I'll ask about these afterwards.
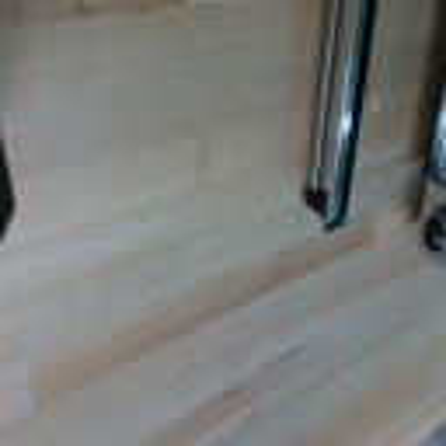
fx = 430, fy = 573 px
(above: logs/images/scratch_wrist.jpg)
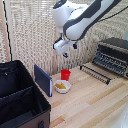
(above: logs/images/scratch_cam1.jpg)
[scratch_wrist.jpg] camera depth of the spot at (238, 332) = 18 in
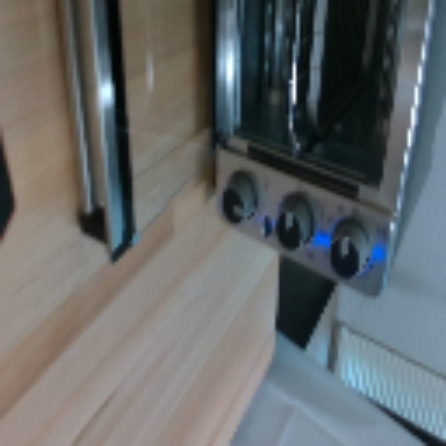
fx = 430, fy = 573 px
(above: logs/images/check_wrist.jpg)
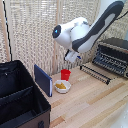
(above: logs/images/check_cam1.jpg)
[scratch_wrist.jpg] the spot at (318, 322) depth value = 21 in
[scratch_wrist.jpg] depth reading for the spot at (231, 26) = 14 in
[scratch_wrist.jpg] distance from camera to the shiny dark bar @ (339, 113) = 16 in
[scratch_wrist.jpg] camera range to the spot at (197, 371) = 17 in
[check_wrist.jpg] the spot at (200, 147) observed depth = 19 in
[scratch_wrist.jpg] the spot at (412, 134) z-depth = 20 in
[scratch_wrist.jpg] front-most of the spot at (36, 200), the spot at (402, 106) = the spot at (36, 200)
